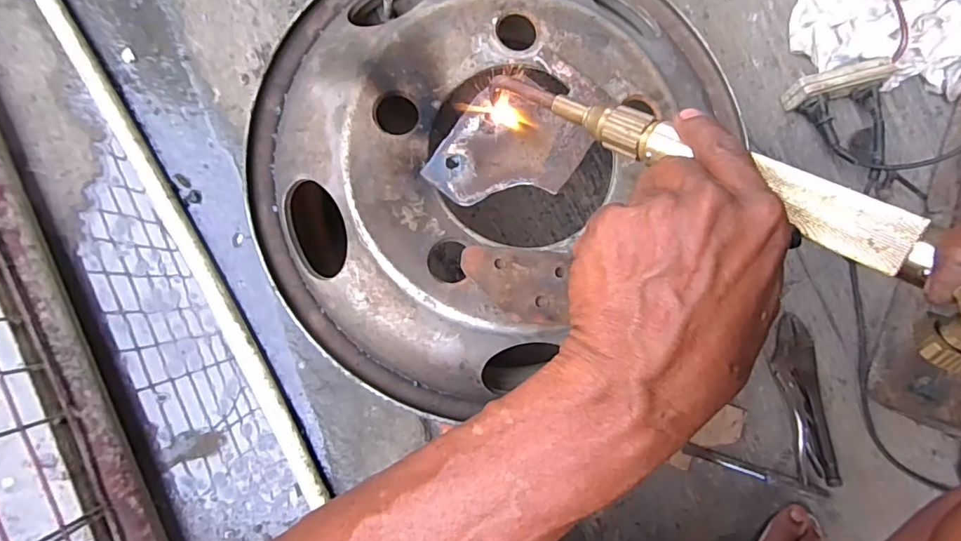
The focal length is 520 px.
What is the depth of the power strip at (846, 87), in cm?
67.4
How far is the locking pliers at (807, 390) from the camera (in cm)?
65.2
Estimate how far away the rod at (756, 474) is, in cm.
63.5
